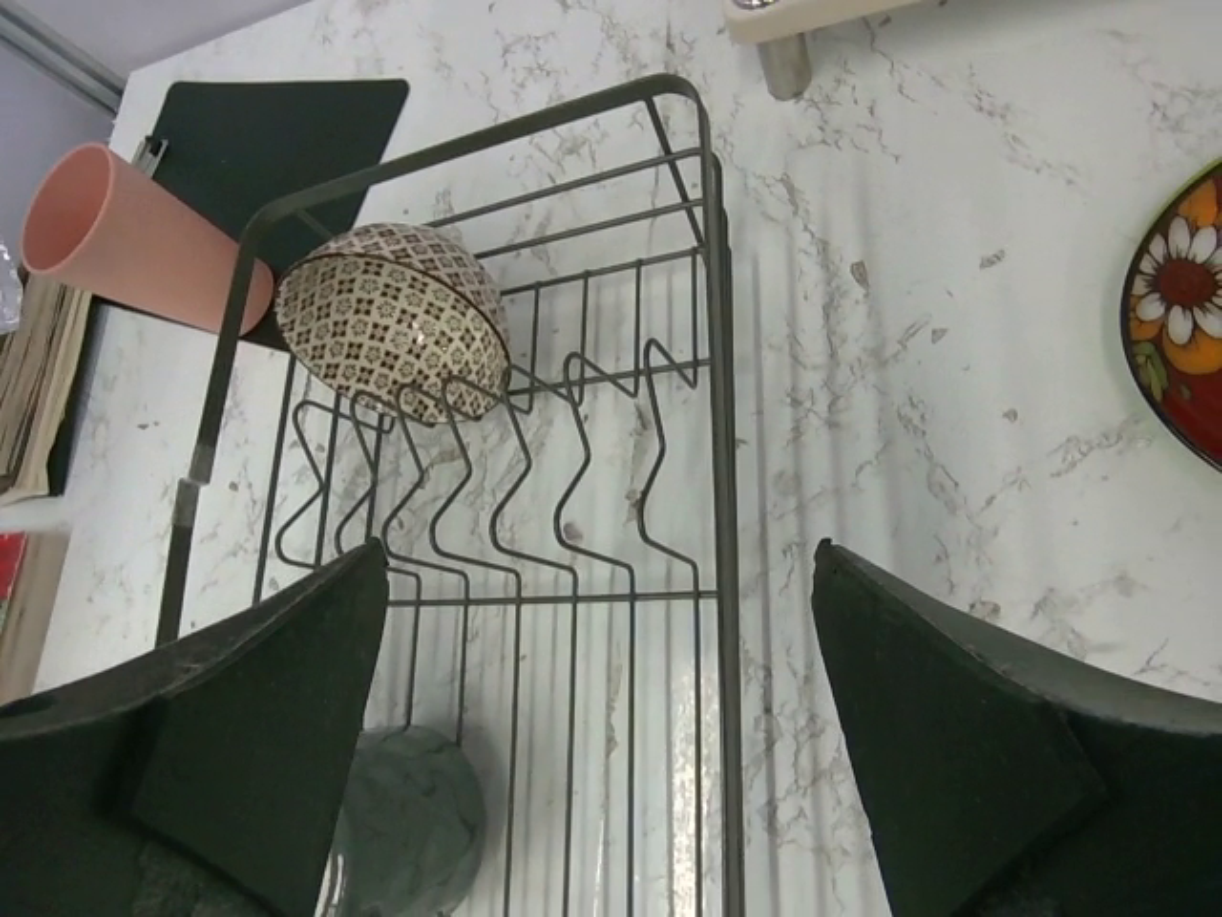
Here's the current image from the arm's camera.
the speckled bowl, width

4.2 inches

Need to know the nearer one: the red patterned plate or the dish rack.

The red patterned plate

